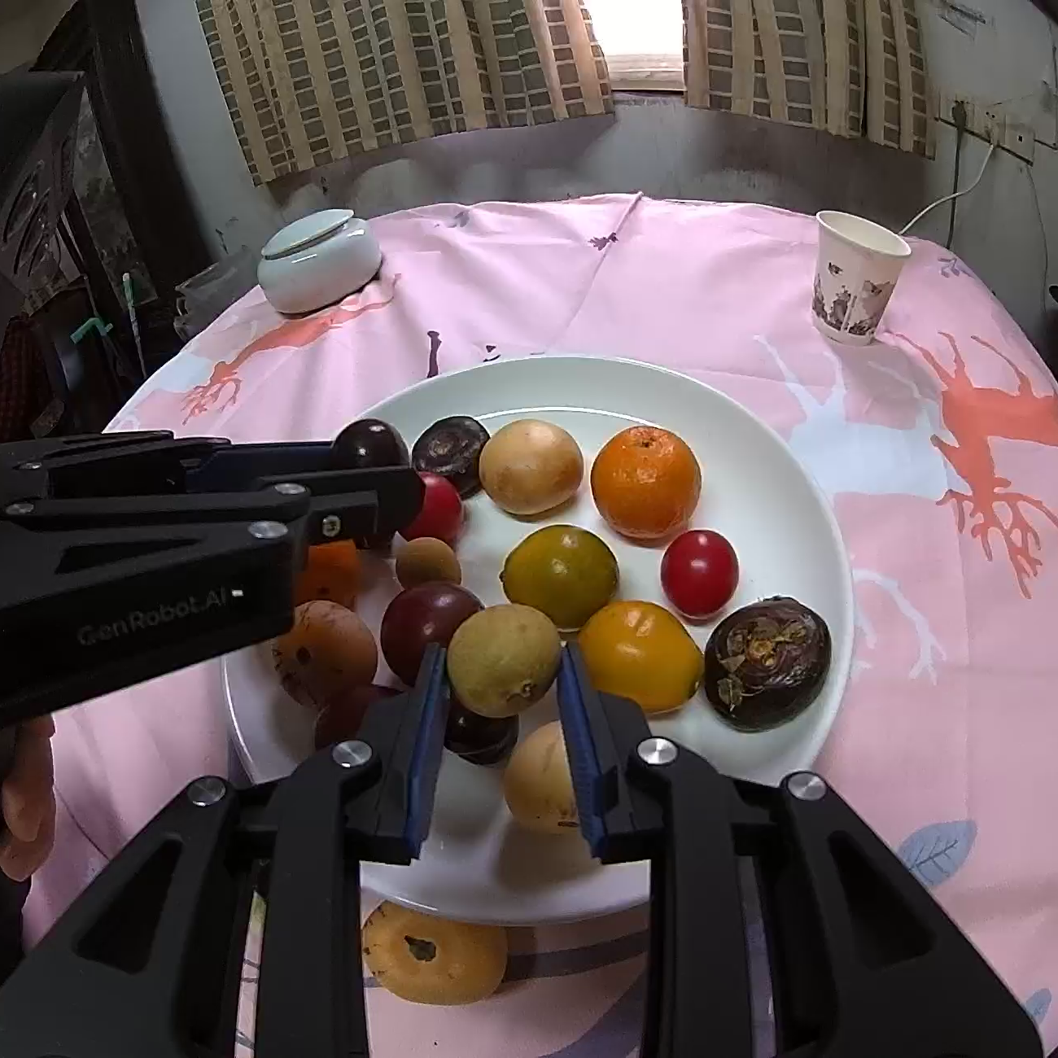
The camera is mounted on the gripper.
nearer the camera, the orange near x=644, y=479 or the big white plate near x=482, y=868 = The big white plate
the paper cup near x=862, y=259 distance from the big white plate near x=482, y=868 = 14.8 inches
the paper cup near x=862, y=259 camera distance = 8.7 inches
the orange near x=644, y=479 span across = 1.8 inches
